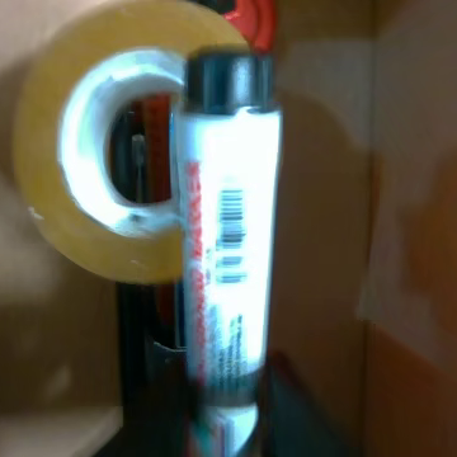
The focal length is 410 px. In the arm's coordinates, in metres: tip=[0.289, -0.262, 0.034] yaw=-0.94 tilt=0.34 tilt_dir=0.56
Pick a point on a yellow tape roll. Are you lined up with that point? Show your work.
Yellow tape roll: pixel (173, 26)
Spot straight below the gripper: (216, 375)
Gap right in the picture ≈ -0.010 m
Gap up in the picture ≈ 0.078 m
Picture right, in the arm's axes = (cos(yaw), sin(yaw)) = (cos(-0.94), sin(-0.94)) = (0.590, -0.808)
Picture up, in the arm's axes = (-sin(yaw), cos(yaw)) = (0.808, 0.590)
Move = gap right · picture right + gap up · picture up = -0.010 · (0.590, -0.808) + 0.078 · (0.808, 0.590) = (0.057, 0.054) m
New position = tip + move = (0.289, -0.262) + (0.057, 0.054) = (0.346, -0.208) m
Distance to move = √(0.057² + 0.054²) = 0.079 m
Lined up (within 0.02 m)? 0.079 ≥ 0.02, so no
